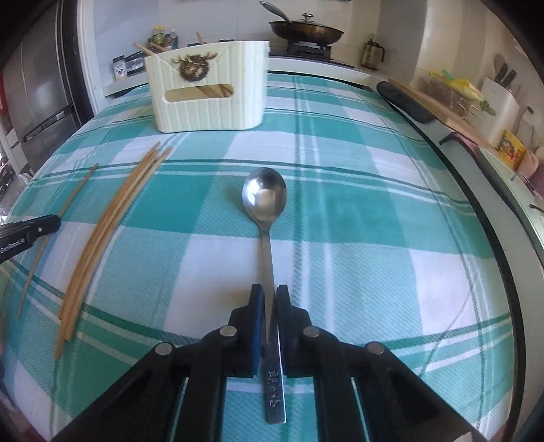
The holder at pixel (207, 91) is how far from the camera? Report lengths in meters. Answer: approximately 0.206 m
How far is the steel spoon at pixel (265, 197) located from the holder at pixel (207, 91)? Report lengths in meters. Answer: approximately 0.170 m
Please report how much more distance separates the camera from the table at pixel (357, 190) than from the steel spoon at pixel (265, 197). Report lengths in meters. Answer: approximately 0.026 m
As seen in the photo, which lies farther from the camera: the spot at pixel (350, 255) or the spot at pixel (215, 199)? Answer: the spot at pixel (215, 199)
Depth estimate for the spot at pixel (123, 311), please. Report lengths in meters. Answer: approximately 0.111 m
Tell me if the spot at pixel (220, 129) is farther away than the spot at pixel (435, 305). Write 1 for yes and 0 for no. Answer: 1
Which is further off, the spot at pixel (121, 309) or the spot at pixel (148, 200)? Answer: the spot at pixel (148, 200)
